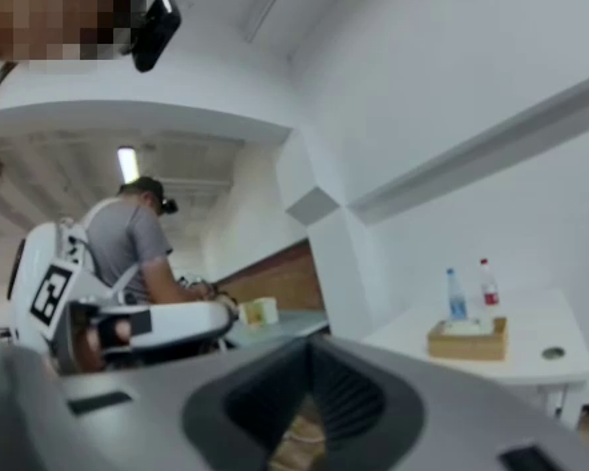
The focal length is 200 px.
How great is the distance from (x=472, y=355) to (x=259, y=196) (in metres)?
2.417

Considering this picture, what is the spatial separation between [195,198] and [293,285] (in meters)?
3.390

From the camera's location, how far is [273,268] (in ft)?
8.098

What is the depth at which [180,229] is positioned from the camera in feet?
18.260

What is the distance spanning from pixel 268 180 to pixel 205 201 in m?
2.889

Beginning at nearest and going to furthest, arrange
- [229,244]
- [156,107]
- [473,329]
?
1. [473,329]
2. [156,107]
3. [229,244]

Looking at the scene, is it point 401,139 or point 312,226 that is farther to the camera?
point 312,226

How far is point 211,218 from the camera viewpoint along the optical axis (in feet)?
16.074

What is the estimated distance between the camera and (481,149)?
2.231 ft

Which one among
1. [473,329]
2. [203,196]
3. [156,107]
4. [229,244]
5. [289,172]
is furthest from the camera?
[203,196]

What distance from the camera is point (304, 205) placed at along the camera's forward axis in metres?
1.354

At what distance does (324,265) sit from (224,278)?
366.4 cm

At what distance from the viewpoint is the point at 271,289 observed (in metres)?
2.560

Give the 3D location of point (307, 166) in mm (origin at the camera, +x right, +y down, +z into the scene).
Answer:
(79, -442, 1254)

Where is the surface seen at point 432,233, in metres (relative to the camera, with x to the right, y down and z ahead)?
(0.721, -0.013, 0.923)

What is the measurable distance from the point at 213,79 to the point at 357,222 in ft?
4.384

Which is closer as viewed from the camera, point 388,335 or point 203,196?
point 388,335

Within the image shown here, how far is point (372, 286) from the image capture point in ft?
3.707

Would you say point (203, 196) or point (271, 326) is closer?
point (271, 326)

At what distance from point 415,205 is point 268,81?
1.429m

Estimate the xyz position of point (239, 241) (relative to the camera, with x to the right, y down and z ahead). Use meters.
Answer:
(-0.872, 0.093, 3.124)

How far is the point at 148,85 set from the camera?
0.814 metres

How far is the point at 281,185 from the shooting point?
151.6 centimetres
